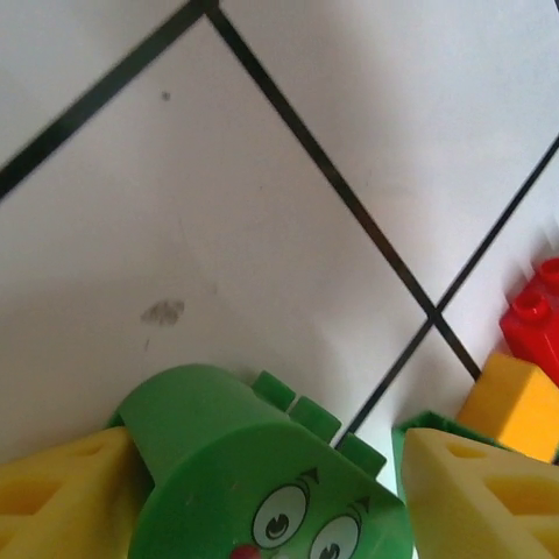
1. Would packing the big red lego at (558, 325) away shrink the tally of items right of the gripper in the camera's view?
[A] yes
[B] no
[A]
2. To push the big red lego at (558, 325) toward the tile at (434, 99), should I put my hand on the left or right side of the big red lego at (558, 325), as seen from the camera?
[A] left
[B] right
[B]
